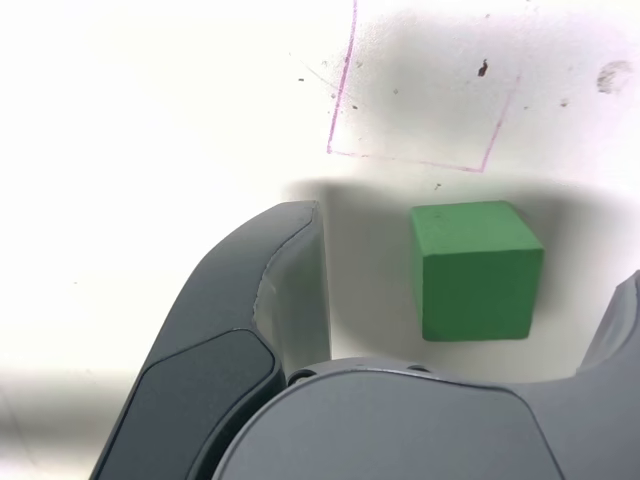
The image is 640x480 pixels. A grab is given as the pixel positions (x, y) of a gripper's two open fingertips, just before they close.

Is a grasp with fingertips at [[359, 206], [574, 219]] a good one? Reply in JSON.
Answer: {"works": true}

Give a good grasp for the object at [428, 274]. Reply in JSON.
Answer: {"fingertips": [[363, 266], [560, 260]]}

